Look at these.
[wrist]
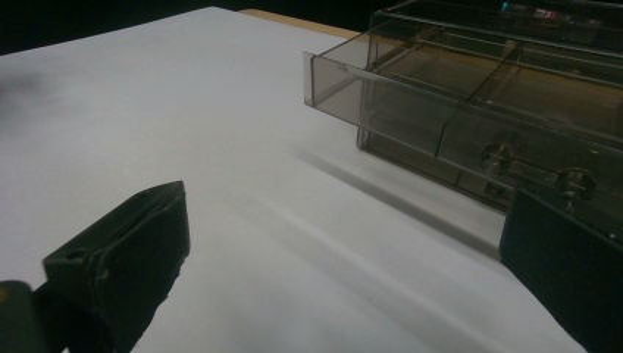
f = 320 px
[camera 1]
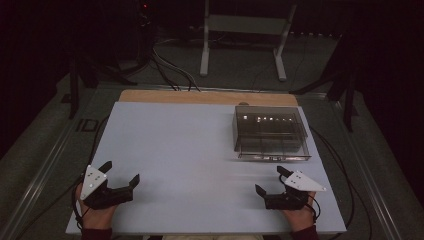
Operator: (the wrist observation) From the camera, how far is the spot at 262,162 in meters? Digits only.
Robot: 0.254
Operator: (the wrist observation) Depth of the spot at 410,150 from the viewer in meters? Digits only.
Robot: 0.232
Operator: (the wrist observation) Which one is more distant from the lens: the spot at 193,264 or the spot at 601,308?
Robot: spot at 193,264
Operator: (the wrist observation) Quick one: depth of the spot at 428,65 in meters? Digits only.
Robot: 0.200
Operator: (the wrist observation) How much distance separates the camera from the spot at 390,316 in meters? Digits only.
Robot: 0.159
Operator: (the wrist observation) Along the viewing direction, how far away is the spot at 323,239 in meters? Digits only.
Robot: 0.196
